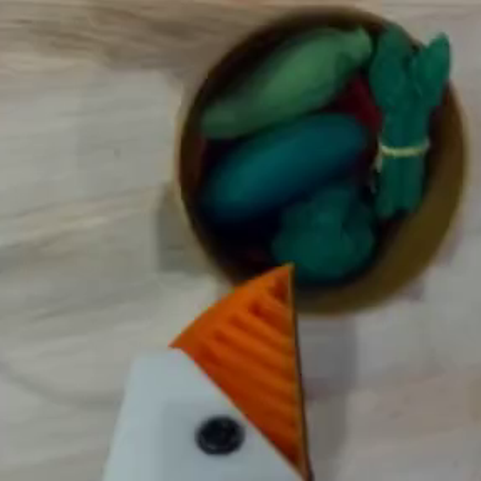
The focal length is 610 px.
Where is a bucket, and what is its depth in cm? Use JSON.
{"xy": [320, 158], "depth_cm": 30.1}
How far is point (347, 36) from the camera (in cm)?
29.4
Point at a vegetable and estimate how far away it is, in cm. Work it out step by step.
Position in the image: (287, 163)
Endpoints: (203, 205), (357, 123)
Apparent size = √((357 - 203)² + (205 - 123)²) = 174 px
True size ≈ 8.8 cm
Depth = focal length · true size / apparent size = 610 · 8.8 / 174 = 30.9 cm
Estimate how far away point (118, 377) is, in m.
0.383
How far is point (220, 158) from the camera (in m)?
0.321
